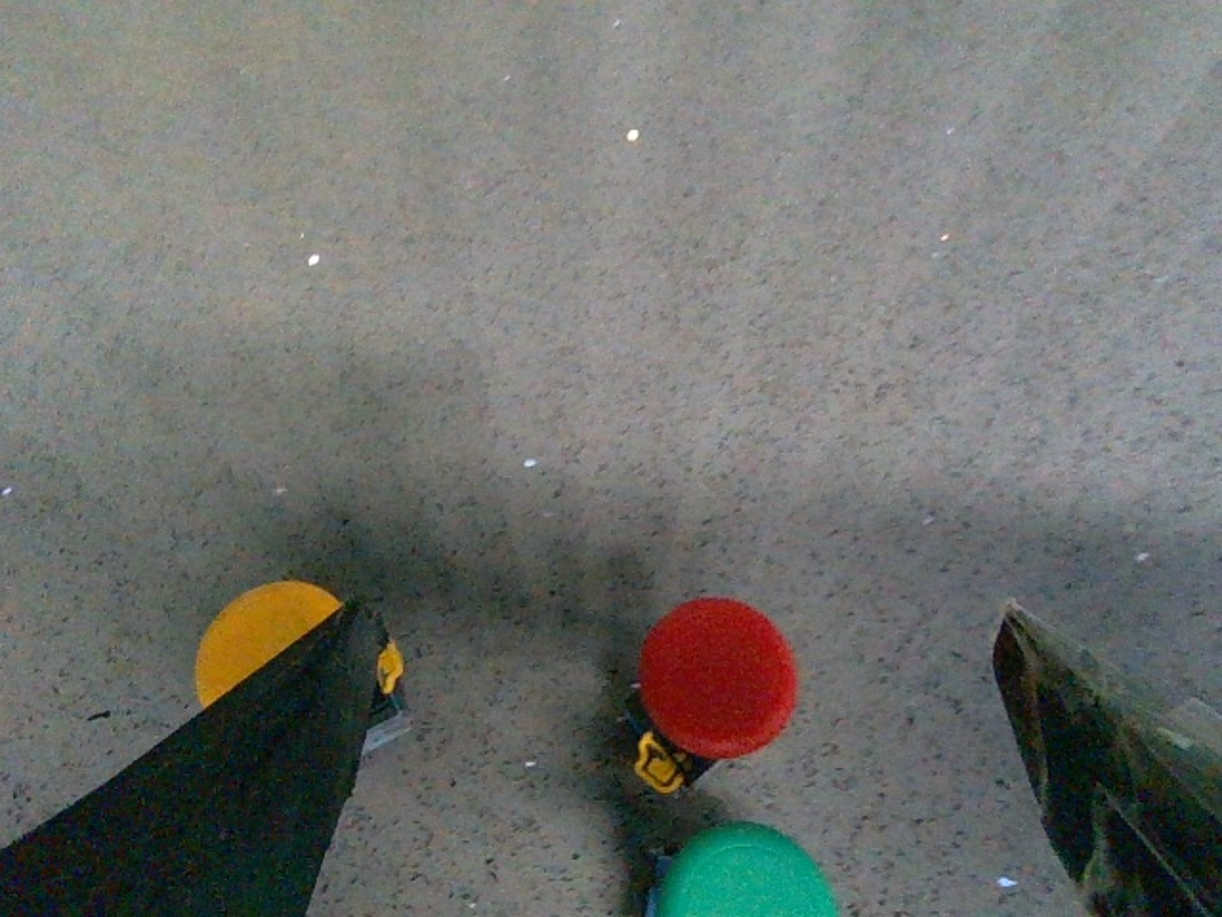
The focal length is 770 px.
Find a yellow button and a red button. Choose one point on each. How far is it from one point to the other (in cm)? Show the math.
Yellow button: pixel (258, 637), depth ~ 18.2 cm
Red button: pixel (716, 677), depth ~ 17.1 cm
Difference in the image plane ~ 10.9 cm
Depth difference = 18.2 - 17.1 = 1.1 cm
Distance = sqrt(difference in the image plane**2 + depth difference**2) = sqrt(10.9**2 + 1.1**2) = 11.0 cm
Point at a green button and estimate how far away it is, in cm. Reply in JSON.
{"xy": [745, 877], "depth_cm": 15.0}
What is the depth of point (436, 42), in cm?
43.4
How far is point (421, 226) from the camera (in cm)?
35.5
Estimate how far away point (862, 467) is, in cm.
28.7
